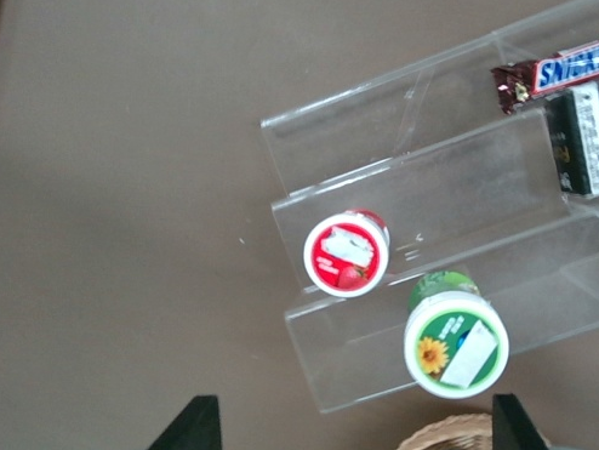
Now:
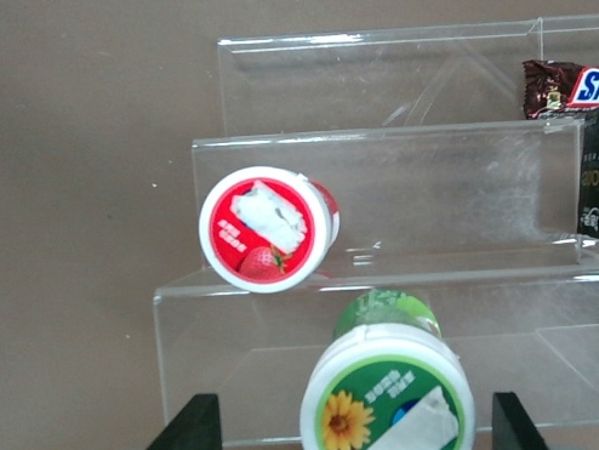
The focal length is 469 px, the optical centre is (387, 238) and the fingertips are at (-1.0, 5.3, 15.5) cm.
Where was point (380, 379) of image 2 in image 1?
[445, 325]
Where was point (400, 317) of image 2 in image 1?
[448, 287]
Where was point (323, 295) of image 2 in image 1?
[393, 287]
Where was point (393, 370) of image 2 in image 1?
[451, 318]
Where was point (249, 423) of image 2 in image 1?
[369, 384]
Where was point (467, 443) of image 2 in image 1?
[504, 349]
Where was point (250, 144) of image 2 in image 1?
[311, 197]
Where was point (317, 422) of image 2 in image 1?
[416, 358]
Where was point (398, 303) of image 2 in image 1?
[444, 279]
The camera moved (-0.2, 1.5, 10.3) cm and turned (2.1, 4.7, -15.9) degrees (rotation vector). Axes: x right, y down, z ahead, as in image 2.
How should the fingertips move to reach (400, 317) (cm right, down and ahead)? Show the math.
In image 1: (448, 287)
Lens distortion: small
With the camera's turn undone = (448, 287) rotated by (-2.1, -4.7, 15.9) degrees = (392, 313)
Parallax in x = 392 − 400 = -8 px, too small to triangulate
Estimated depth ≈ 17.4 cm
Right of the camera = (x − centre x) × depth / focal length = (400 − 387) × 17.4 / 469 = 0.5 cm
Down from the camera = (y − centre y) × depth / focal length = (317 − 238) × 17.4 / 469 = 2.9 cm
Offset = (right, down, depth) − fingertips = (0.5, 2.9, 17.4) − (-1.0, 5.3, 15.5) = (1.5, -2.4, 1.9) cm
Between the fingers? no
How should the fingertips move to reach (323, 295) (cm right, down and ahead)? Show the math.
In image 1: (393, 287)
Lens distortion: small, but the point shifts too little to triangulate reliably
Estimated depth ≈ 23.0 cm
Right of the camera = (x − centre x) × depth / focal length = (323 − 387) × 23.0 / 469 = -3.1 cm
Down from the camera = (y − centre y) × depth / focal length = (295 − 238) × 23.0 / 469 = 2.8 cm
Offset = (right, down, depth) − fingertips = (-3.1, 2.8, 23.0) − (-1.0, 5.3, 15.5) = (-2.1, -2.5, 7.5) cm
Between the fingers? no
